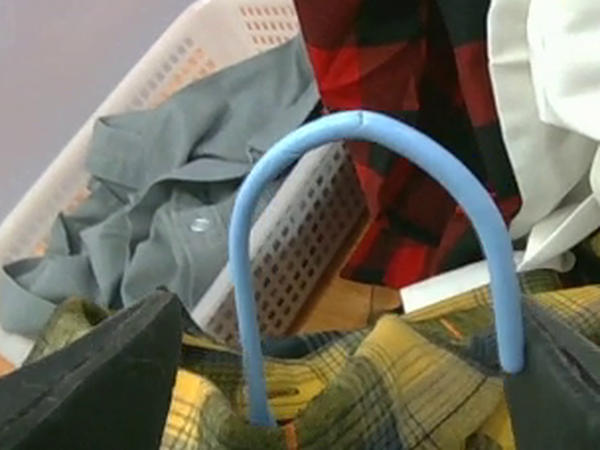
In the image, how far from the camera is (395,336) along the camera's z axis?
19.7 centimetres

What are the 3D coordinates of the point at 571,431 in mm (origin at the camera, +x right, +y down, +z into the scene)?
(32, 25, 89)

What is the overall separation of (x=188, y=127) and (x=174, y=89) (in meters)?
0.14

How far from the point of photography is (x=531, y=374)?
111mm

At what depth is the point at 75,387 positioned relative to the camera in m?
0.10

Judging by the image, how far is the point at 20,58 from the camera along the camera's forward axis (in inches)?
32.39

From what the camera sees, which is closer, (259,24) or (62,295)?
(62,295)

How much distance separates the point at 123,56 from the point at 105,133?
0.33 metres

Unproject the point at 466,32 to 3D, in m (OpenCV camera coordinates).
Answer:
(0.079, -0.091, 0.356)

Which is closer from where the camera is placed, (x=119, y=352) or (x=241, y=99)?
(x=119, y=352)

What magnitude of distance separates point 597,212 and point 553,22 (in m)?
0.15

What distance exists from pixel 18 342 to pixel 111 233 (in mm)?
89

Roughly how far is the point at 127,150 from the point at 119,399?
489 mm

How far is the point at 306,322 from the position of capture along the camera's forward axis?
0.53 metres

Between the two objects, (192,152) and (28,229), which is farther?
(28,229)

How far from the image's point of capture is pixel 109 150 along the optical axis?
59.4 cm

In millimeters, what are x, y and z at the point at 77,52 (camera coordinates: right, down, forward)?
(-241, -189, 862)

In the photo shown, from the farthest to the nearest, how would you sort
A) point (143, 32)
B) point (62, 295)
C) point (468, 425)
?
point (143, 32) → point (62, 295) → point (468, 425)

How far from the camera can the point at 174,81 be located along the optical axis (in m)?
0.68

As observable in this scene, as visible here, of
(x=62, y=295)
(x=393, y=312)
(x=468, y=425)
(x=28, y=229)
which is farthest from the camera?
(x=28, y=229)

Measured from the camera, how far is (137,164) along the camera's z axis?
0.58 m

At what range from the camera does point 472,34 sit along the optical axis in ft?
1.16

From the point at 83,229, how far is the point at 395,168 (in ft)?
0.79
